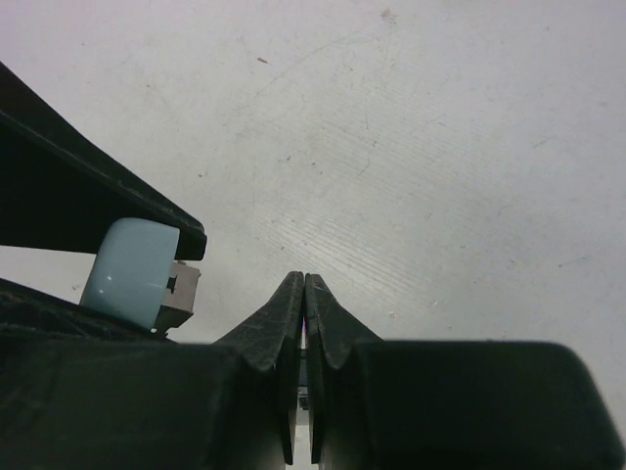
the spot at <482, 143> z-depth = 0.321 metres.
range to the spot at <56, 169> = 0.087 metres.
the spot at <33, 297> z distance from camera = 0.069 metres.
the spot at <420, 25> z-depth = 0.361 metres.
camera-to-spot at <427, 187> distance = 0.320 metres.
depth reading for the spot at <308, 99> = 0.362 metres.
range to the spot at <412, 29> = 0.361 metres.
